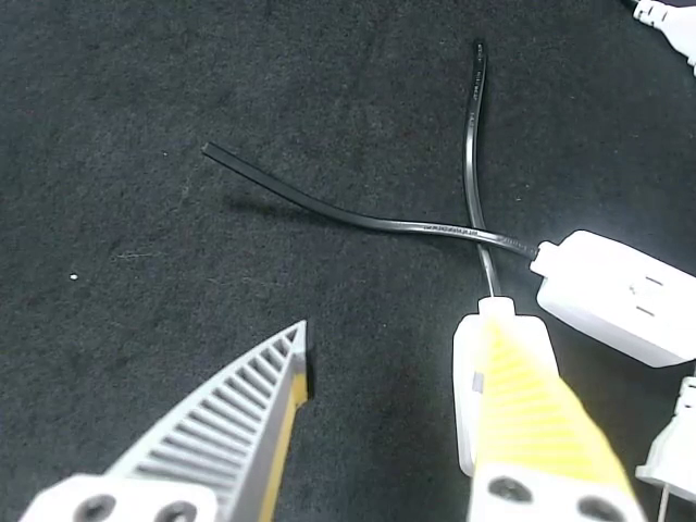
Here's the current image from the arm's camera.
Estimate the camera's range to the surface at [36, 54].
[A] 48.3cm [B] 22.0cm [C] 105.6cm
B
ok so the surface at [21, 200] and the surface at [309, 437], which one is further away from the camera in this shot
[A] the surface at [21, 200] [B] the surface at [309, 437]
A
What's the z-distance of the surface at [30, 324] from the camera?
[A] 37.6cm [B] 17.8cm
B
Depth to the surface at [168, 282], please.
[A] 12.6cm [B] 38.9cm [C] 26.7cm [D] 18.4cm
D
Any idea how far the surface at [36, 54] is from the surface at [21, 200]?
[A] 3.7cm [B] 7.3cm [C] 14.3cm
B
